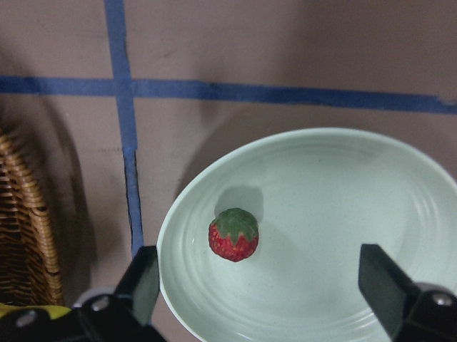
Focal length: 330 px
From the end effector fingertips to the small red strawberry it is 0.03 meters.
From the end effector fingertips to the plate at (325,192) it is 0.07 meters.
